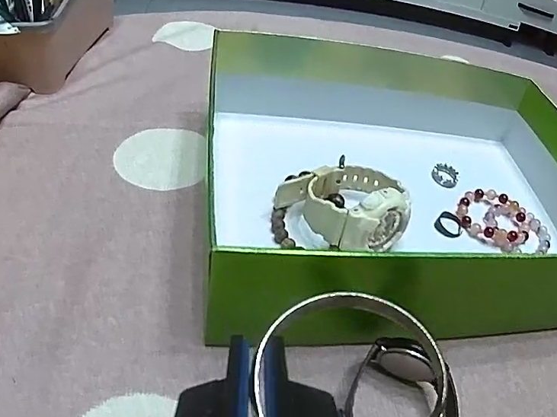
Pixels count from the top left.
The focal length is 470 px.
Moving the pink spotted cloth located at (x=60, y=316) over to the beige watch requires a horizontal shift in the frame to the right.
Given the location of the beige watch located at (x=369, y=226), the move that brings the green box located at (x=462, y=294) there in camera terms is 37 millimetres left, 33 millimetres up and 42 millimetres forward.
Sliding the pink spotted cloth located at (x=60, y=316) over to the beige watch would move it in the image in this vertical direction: up.
